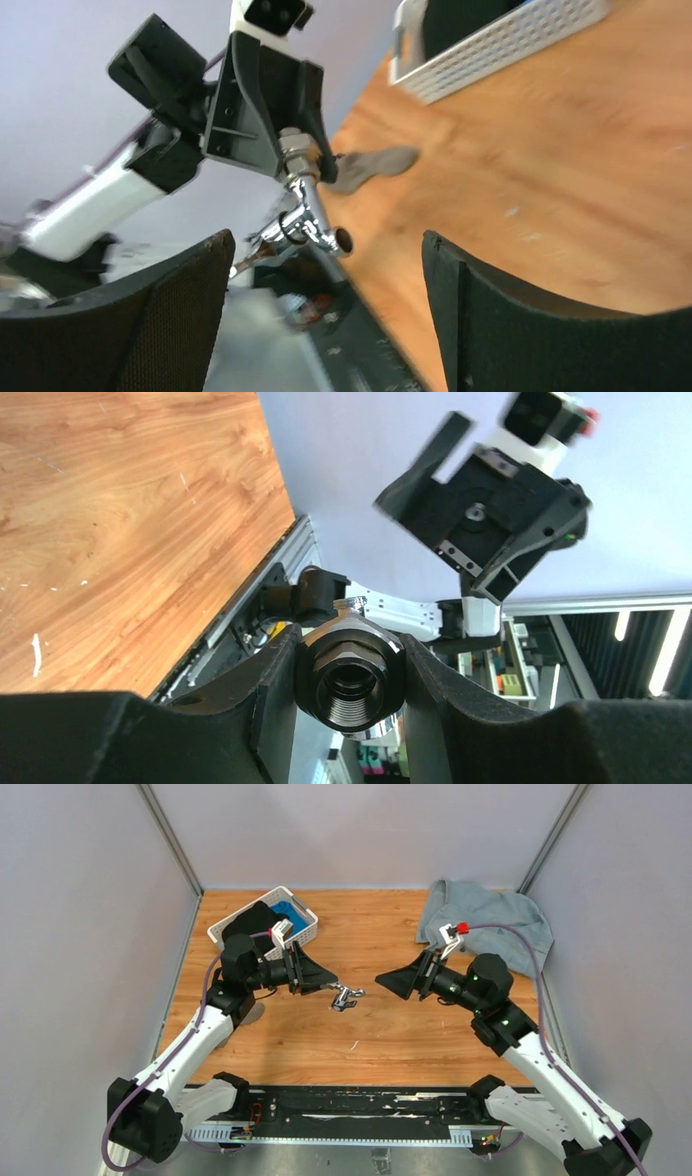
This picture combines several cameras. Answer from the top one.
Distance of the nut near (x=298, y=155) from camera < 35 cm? yes
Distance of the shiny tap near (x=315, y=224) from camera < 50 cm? yes
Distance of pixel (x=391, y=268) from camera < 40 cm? no
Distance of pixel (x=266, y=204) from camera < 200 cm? yes
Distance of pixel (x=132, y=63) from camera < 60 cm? yes
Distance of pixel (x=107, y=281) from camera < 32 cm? no
